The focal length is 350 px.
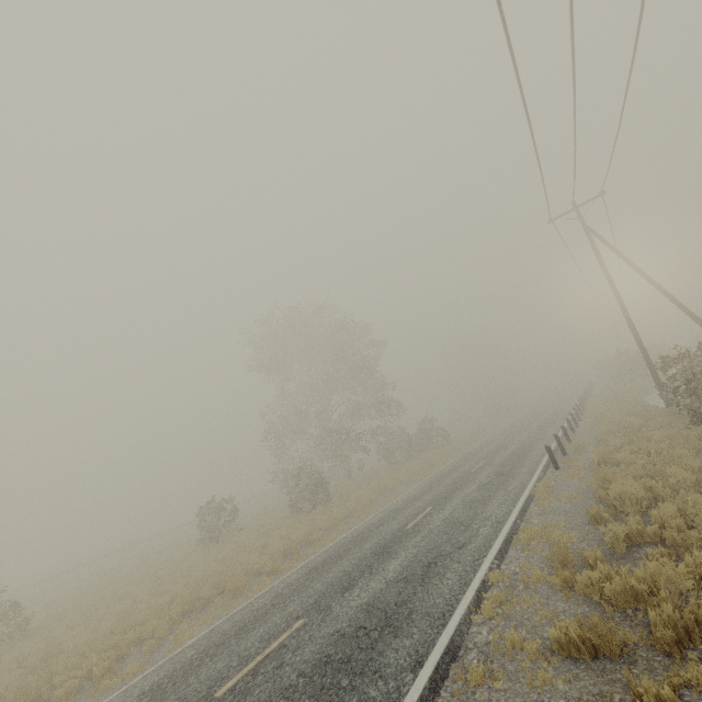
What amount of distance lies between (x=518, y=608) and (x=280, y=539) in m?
14.4

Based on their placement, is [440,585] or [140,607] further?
[140,607]

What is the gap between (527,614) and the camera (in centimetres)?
601

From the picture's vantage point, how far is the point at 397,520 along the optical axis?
13.7 metres

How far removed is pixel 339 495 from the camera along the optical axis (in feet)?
86.5

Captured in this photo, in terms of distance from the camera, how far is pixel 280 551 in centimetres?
1466

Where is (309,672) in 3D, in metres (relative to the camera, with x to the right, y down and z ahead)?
(-0.70, 5.49, 5.99)

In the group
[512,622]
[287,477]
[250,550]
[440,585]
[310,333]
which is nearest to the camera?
[512,622]

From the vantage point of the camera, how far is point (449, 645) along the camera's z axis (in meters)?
5.69

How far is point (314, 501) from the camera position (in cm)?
2536

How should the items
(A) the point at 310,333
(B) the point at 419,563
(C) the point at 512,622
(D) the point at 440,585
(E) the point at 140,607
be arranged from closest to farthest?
1. (C) the point at 512,622
2. (D) the point at 440,585
3. (B) the point at 419,563
4. (E) the point at 140,607
5. (A) the point at 310,333

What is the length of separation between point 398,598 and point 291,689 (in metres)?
2.74

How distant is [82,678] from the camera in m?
8.95

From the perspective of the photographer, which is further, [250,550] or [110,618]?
[250,550]

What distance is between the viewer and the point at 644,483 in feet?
29.8

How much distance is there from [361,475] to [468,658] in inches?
1215

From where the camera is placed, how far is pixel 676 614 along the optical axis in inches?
175

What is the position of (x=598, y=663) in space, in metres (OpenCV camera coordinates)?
(3.23, 4.08, 4.59)

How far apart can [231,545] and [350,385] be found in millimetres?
16637
